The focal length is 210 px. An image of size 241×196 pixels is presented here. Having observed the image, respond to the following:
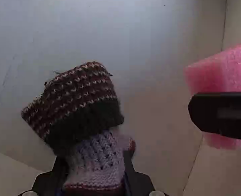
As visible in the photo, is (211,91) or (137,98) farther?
(137,98)

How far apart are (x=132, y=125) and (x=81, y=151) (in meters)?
0.091

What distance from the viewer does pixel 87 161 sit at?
9.7cm

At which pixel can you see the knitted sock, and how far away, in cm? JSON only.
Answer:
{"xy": [77, 112], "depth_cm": 9.9}

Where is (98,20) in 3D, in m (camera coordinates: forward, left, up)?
(0.187, 0.019, 0.075)

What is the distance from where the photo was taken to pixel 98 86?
0.106 meters

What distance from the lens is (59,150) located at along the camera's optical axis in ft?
0.329

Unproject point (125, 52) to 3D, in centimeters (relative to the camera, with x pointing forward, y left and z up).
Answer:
(18.9, -0.5, 4.2)

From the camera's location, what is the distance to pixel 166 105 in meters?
0.191

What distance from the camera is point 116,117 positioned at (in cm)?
10.8

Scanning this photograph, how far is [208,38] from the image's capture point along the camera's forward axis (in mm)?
205

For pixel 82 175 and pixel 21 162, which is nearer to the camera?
pixel 82 175

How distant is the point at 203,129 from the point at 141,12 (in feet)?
0.467

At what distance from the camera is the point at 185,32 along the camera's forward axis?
0.200m

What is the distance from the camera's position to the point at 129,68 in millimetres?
188

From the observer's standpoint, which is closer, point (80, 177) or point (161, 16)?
point (80, 177)

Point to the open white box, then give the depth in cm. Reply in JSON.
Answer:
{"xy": [130, 18], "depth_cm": 19.2}

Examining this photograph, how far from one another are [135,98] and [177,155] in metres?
0.069

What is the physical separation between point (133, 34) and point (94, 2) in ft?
0.166
